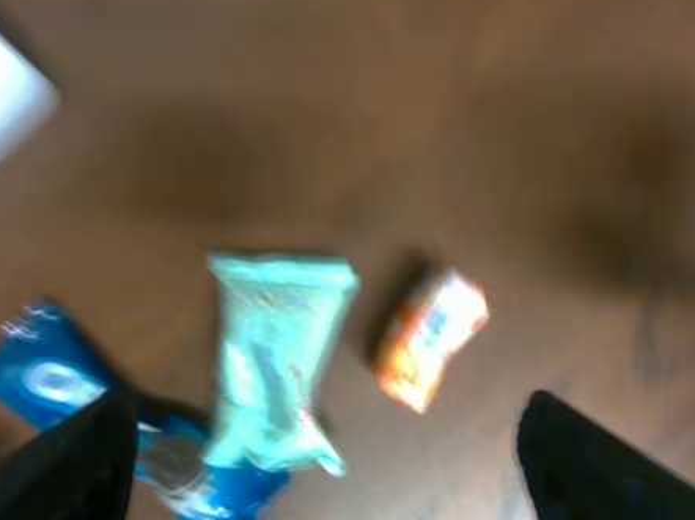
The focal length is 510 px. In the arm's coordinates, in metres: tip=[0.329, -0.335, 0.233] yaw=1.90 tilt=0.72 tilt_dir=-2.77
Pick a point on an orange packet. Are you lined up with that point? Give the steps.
Orange packet: at (441, 316)
Where the gripper would land, going straight down: (333, 387)
Error right in the image ≈ 0.059 m
Error up in the image ≈ 0.040 m
Image right, in the arm's axes = (cos(yaw), sin(yaw)) = (cos(1.90), sin(1.90)) = (-0.323, 0.946)
Image up, in the arm's axes = (-sin(yaw), cos(yaw)) = (-0.946, -0.323)
Move = error right * image right + error up * image up = 0.059 * (-0.323, 0.946) + 0.040 * (-0.946, -0.323) = (-0.057, 0.043) m
Goal = tip + move = (0.329, -0.335) + (-0.057, 0.043) = (0.272, -0.292) m
Distance to move = sqrt((-0.057)^2 + 0.043^2) = 0.071 m
Lined up (within 0.02 m)? 0.071 >= 0.02, so no
